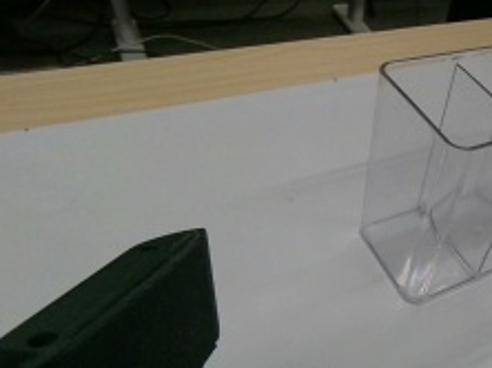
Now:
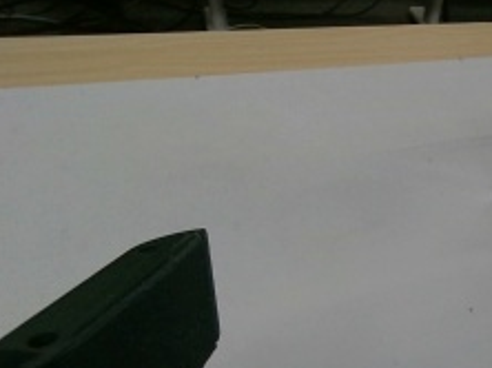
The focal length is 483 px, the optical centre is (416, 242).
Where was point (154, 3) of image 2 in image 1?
[54, 18]
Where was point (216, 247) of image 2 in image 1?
hidden
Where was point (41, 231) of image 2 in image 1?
out of view
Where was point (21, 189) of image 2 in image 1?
out of view
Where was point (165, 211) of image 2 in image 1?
out of view
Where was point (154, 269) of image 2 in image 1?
on the gripper
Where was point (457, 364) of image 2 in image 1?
out of view
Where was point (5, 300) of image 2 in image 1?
out of view
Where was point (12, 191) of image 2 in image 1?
out of view
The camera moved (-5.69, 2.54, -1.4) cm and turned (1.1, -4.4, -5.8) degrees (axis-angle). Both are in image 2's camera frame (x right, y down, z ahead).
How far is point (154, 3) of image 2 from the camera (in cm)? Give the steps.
Same point in image 1: (54, 18)
Lens distortion: too large to triangulate
Estimated depth ≈ 154.6 cm
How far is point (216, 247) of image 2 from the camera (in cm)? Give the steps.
Same point in image 1: hidden, so can't triangulate
Estimated depth ≈ 23.0 cm
